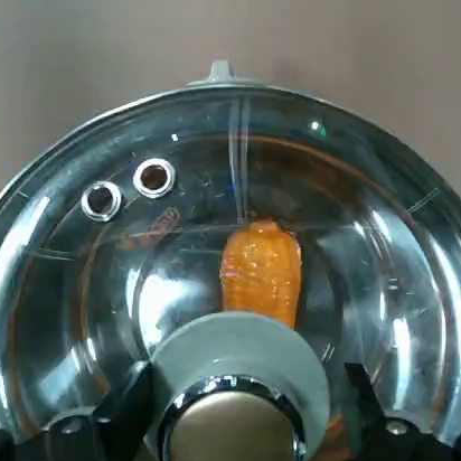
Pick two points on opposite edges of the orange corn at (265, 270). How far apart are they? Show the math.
True size ≈ 4.6 cm
Edges: (221, 264), (301, 276)
Size in pixels = sqrt((301 - 221)^2 + (276 - 264)^2) = 81 px
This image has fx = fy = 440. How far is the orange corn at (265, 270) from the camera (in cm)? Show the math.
Distance from the camera = focal length * true size / size in pixels = 440 * 4.6 / 81 = 25.0 cm
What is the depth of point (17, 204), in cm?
17.8
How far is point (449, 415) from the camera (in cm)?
20.8
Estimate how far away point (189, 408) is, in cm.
12.2
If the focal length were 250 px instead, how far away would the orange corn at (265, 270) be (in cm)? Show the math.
Distance from the camera = focal length * true size / size in pixels = 250 * 4.6 / 81 = 14.2 cm
